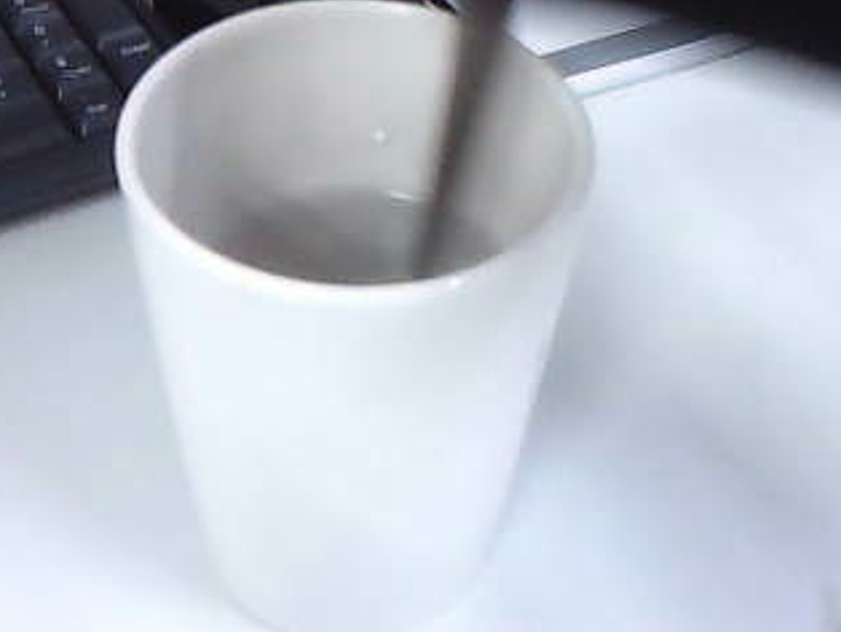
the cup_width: 73 mm
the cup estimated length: 134 mm
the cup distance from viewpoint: 198 mm
